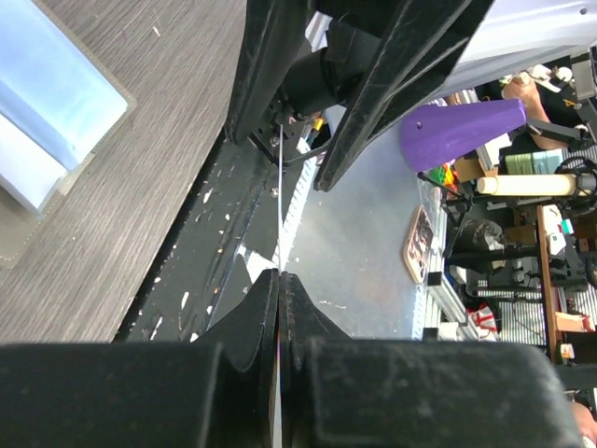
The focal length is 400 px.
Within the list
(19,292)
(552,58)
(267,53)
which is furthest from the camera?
(552,58)

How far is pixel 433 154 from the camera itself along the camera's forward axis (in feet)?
2.50

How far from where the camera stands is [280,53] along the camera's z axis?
0.491ft

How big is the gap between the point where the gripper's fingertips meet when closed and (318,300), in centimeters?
32.8

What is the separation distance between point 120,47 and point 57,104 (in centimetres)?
8.8

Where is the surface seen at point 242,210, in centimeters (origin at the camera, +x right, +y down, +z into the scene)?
(-5.5, -1.3, 38.9)

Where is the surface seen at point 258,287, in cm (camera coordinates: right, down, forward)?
(-1.2, 1.9, 12.0)

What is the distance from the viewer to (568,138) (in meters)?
1.28

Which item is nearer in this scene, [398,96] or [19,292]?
[398,96]

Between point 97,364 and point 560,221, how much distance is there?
343.9cm

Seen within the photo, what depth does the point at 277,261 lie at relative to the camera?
1.367 feet

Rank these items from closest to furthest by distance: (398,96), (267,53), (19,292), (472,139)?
1. (267,53)
2. (398,96)
3. (19,292)
4. (472,139)

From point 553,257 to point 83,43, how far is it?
10.565ft

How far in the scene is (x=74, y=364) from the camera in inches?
1.26

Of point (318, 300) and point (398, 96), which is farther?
point (318, 300)

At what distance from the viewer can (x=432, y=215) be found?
85.7 centimetres

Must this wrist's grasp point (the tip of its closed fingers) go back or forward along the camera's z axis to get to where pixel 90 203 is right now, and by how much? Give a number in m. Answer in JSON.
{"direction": "forward", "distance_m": 0.120}

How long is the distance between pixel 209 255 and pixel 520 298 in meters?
3.82

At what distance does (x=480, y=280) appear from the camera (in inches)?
146.89

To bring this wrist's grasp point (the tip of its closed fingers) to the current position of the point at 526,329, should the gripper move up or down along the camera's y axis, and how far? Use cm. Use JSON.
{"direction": "down", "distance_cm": 92.7}

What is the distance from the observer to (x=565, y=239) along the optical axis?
9.522ft

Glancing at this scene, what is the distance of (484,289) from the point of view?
12.244 ft

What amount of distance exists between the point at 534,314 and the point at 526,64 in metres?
3.65

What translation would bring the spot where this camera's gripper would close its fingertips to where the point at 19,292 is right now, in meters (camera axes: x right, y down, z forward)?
(-0.153, 0.021, 0.077)

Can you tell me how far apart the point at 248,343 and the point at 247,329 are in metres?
0.01

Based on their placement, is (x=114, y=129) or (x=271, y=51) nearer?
(x=271, y=51)

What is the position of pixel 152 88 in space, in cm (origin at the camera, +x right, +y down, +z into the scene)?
(-12.0, -11.2, 32.6)
